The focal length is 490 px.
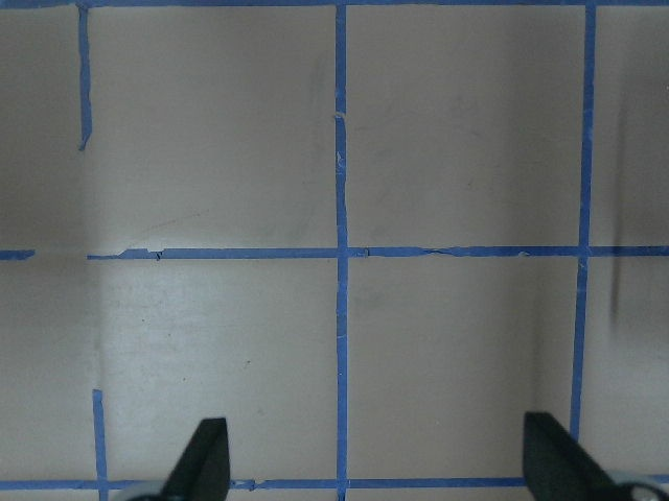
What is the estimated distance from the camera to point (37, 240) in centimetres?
47.7

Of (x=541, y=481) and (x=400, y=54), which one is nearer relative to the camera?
(x=541, y=481)

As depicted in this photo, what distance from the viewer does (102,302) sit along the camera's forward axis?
48.3cm

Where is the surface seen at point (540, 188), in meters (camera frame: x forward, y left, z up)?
(0.477, -0.200, 0.061)

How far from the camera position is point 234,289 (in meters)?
0.483

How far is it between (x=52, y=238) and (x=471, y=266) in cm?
41.4

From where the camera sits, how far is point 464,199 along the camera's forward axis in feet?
1.565

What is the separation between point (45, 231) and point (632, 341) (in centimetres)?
59.6

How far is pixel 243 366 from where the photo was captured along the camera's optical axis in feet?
1.608

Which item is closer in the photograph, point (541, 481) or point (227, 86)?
point (541, 481)

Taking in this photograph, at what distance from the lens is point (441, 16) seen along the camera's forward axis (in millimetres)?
462

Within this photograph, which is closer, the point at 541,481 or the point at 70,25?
the point at 541,481

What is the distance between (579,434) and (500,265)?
7.74 inches

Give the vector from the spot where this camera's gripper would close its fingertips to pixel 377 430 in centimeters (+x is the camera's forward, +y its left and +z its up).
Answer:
(33.7, -3.0, -12.7)

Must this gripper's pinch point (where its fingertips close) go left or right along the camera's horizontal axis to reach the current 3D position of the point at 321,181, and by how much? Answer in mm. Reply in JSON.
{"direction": "left", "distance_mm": 27}

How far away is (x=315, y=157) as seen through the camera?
0.472 m

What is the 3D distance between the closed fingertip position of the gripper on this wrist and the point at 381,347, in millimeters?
333

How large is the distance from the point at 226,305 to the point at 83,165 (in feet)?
0.636

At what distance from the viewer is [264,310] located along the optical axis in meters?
0.485

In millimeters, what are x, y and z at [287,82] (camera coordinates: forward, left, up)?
(466, 47, 161)

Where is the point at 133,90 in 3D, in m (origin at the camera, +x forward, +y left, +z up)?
(0.465, 0.195, 0.154)

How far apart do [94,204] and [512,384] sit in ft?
1.488

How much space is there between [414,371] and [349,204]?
18.1 centimetres

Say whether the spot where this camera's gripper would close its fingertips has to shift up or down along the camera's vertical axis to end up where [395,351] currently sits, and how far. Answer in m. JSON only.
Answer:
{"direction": "down", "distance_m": 0.044}

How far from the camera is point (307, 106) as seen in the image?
468 mm
